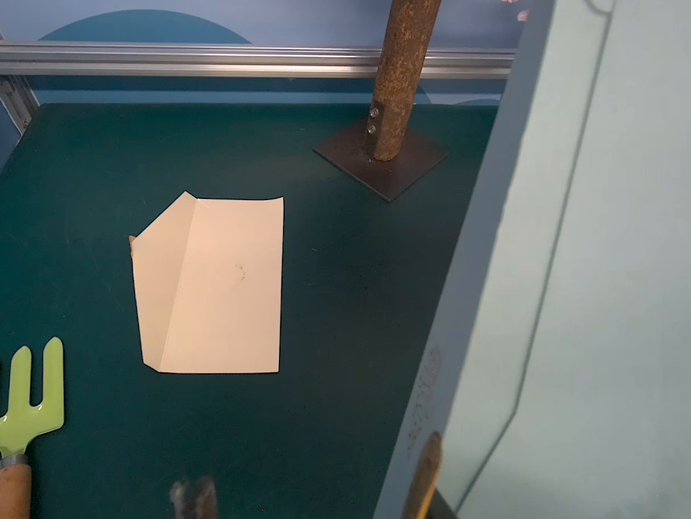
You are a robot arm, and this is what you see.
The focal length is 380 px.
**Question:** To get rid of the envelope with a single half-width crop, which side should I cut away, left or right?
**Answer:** left

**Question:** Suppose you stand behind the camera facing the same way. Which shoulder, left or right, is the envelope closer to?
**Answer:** left

